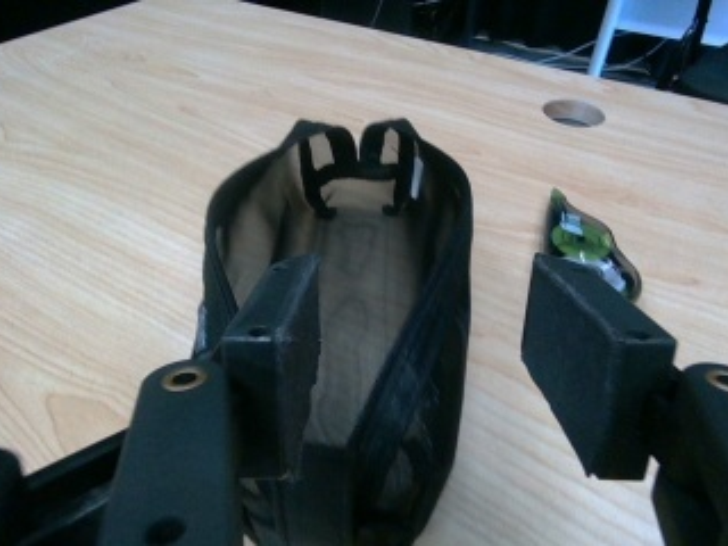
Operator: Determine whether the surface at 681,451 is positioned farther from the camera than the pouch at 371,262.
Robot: No.
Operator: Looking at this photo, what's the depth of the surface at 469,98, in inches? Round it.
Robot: 17 in.
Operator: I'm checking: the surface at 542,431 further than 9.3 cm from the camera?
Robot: Yes.
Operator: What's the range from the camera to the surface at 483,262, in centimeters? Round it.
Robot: 27 cm.
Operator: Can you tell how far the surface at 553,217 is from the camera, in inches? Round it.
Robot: 11 in.
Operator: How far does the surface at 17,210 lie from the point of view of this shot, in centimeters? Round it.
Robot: 31 cm.
